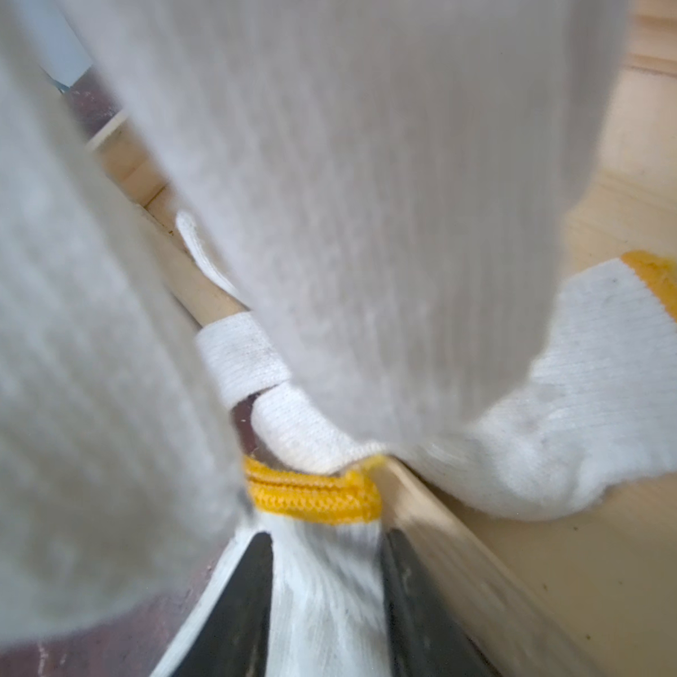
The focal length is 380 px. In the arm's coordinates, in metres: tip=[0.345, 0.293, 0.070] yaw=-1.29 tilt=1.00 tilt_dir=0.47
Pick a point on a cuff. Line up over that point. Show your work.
Cuff: pixel (310, 499)
Where the gripper would land: (338, 551)
Gap right in the image: about -0.005 m
Gap up in the image: about 0.012 m
Image right, in the arm's axes = (cos(yaw), sin(yaw)) = (cos(-1.29), sin(-1.29)) = (0.277, -0.961)
Image up, in the arm's axes = (-sin(yaw), cos(yaw)) = (0.961, 0.277)
Move = gap right * image right + gap up * image up = -0.005 * (0.277, -0.961) + 0.012 * (0.961, 0.277) = (0.010, 0.008) m
Target = tip + move = (0.345, 0.293) + (0.010, 0.008) = (0.355, 0.301) m
Distance to move = sqrt(0.010^2 + 0.008^2) = 0.013 m
Lined up already (within 0.02 m)? 0.013 < 0.02, so yes
